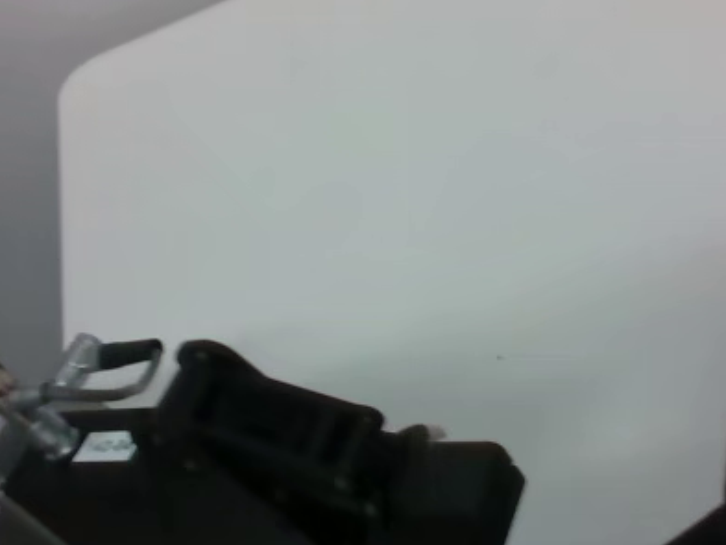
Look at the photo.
Give the depth of pixel column 19, row 26 relative to the camera. Report lengths in cm. Roughly is fine. Answer in JSON. Answer: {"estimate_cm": 72}
Ranking pixel column 115, row 146 and pixel column 357, row 420 by distance from the camera, which comes out farther? Answer in JSON. Answer: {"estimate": "pixel column 115, row 146"}
Which of pixel column 710, row 326 and pixel column 28, row 224 is at the greater distance from the camera? Answer in JSON. Answer: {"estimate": "pixel column 28, row 224"}
